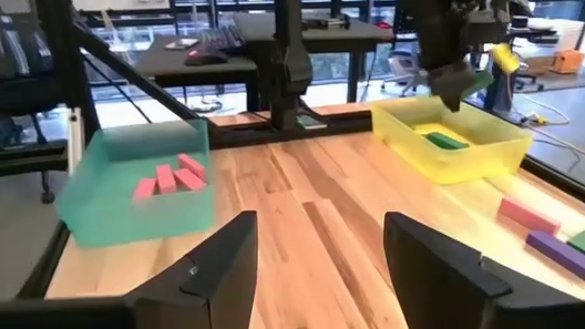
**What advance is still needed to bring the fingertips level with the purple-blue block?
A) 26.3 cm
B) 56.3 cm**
A)

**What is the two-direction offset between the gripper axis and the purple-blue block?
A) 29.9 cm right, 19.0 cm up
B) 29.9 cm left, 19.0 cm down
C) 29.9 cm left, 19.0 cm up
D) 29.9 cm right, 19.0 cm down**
D)

